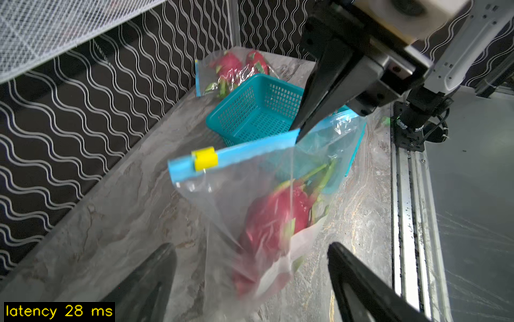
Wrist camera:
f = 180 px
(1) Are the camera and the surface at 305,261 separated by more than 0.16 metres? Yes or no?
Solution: yes
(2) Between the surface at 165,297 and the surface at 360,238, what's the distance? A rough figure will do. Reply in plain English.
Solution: The vector from the surface at 165,297 to the surface at 360,238 has a length of 0.42 metres.
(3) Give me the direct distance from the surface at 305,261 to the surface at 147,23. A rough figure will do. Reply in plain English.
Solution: As the crow flies, the surface at 305,261 to the surface at 147,23 is 0.71 metres.
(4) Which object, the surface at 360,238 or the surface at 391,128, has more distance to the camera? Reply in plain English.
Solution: Between the surface at 360,238 and the surface at 391,128, the object deeper in the scene is the surface at 391,128.
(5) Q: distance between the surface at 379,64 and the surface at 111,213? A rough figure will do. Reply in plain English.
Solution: The segment joining the surface at 379,64 and the surface at 111,213 has a length of 0.56 metres.
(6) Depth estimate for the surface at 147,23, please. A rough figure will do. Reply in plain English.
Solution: The estimated depth of the surface at 147,23 from the camera is 0.52 metres.
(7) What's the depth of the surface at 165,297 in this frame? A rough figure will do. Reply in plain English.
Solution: The depth of the surface at 165,297 is 0.09 metres.
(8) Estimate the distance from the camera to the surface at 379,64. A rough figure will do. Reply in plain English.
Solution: The camera is separated from the surface at 379,64 by 0.13 metres.
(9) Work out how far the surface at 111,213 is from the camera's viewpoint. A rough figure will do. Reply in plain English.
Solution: The picture puts the surface at 111,213 at a depth of 0.43 metres.
